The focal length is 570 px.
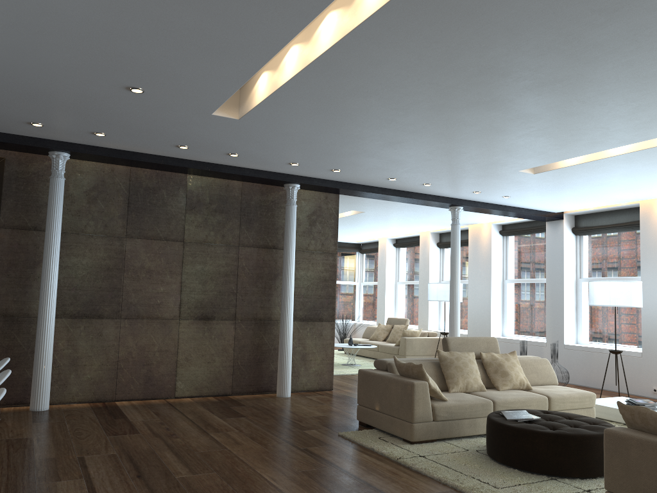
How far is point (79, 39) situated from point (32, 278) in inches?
146

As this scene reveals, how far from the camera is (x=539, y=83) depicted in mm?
4279

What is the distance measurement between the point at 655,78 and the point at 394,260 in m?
11.3

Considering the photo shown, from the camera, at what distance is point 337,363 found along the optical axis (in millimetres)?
11771

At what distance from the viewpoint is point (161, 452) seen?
476cm

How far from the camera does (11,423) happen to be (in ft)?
18.4

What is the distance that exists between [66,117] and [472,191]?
5.57 m

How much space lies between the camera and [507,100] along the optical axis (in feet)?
15.3

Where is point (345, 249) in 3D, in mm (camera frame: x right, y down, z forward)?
(496, 84, 16601)

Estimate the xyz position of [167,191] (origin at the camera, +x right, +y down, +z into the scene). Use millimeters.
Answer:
(-2086, -709, 7357)

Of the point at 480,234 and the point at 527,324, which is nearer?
the point at 527,324

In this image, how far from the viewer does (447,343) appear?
252 inches

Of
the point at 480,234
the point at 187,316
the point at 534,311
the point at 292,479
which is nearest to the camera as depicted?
the point at 292,479

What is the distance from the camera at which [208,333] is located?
7.49 meters

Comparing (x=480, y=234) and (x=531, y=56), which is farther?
(x=480, y=234)

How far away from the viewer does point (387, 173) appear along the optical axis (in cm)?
749

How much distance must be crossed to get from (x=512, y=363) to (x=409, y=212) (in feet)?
15.4

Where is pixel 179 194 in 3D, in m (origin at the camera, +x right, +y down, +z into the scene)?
(-1.94, -0.67, 7.43)

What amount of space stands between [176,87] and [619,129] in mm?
4030

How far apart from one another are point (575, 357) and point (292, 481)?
7264 millimetres

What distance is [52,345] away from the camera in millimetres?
6381

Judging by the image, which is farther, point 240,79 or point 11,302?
point 11,302

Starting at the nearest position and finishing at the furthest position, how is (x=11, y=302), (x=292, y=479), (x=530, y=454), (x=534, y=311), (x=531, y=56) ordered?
(x=531, y=56) < (x=292, y=479) < (x=530, y=454) < (x=11, y=302) < (x=534, y=311)
